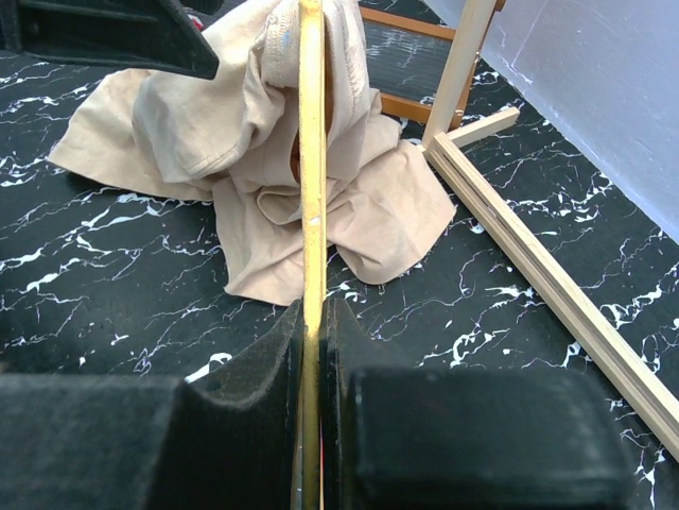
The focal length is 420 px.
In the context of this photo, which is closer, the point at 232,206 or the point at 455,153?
the point at 232,206

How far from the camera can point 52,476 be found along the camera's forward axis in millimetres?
28

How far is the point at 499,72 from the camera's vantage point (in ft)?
1.949

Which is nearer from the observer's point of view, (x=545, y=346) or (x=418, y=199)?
(x=545, y=346)

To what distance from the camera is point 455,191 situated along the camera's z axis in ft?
1.567

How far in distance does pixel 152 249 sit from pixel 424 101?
15.18 inches

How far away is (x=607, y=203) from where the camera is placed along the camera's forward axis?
0.490 meters

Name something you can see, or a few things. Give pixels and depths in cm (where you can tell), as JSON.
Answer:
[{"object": "hanger", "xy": [311, 159]}, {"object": "t-shirt", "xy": [212, 128], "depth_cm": 29.2}]

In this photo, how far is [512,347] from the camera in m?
0.399

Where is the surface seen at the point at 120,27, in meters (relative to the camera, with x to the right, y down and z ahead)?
(-0.094, -0.098, 0.175)

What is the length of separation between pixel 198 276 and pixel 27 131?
0.977 feet

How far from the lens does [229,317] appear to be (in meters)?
0.398

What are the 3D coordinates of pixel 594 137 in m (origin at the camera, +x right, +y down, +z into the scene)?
(0.319, -0.152, 0.519)

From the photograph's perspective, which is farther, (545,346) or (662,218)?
(662,218)

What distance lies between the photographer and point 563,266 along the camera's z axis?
1.465ft

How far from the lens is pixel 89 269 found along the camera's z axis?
413 mm

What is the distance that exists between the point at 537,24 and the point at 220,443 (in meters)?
0.644

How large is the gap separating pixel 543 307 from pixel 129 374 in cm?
40.0
